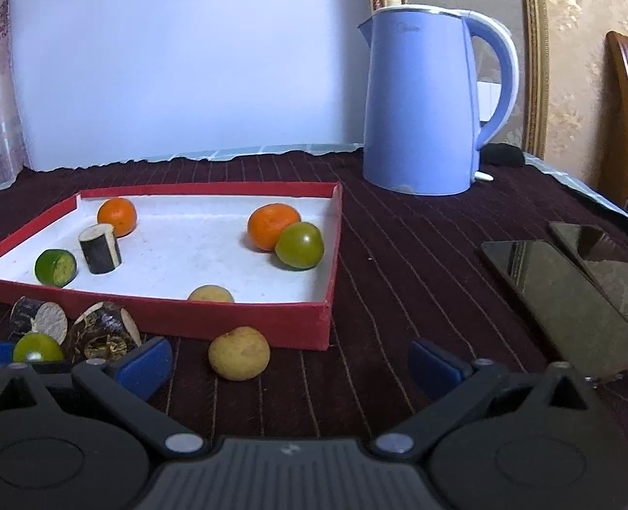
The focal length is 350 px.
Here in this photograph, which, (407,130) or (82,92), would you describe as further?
(82,92)

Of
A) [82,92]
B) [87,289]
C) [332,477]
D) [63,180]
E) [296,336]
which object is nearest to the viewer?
[332,477]

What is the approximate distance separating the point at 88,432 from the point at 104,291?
22.8cm

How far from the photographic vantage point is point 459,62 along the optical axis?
1.177 ft

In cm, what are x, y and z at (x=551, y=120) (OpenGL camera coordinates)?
(59.7, 33.0, -70.6)

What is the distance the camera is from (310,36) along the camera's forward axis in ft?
2.50

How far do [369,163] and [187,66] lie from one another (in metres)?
0.66

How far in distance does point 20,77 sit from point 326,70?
107.8 cm

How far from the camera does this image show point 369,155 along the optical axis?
0.46 metres

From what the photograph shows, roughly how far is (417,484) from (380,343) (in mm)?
153

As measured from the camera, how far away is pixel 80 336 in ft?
0.52

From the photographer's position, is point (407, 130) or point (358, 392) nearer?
point (358, 392)

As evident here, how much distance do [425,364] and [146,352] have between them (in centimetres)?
9.1

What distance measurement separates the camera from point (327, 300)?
180 mm

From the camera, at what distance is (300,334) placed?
0.618 feet

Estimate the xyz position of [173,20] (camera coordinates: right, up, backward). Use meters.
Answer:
(-0.363, 0.628, -0.754)

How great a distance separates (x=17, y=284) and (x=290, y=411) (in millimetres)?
217

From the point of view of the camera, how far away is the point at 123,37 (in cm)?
77.7

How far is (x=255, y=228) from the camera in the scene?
28.1 centimetres

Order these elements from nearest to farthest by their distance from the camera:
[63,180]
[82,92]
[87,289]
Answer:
[87,289]
[63,180]
[82,92]

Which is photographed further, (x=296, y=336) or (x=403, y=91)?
(x=403, y=91)

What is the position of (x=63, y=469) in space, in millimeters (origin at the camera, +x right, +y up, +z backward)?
(-40, -36, -40)

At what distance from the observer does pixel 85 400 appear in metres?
0.07
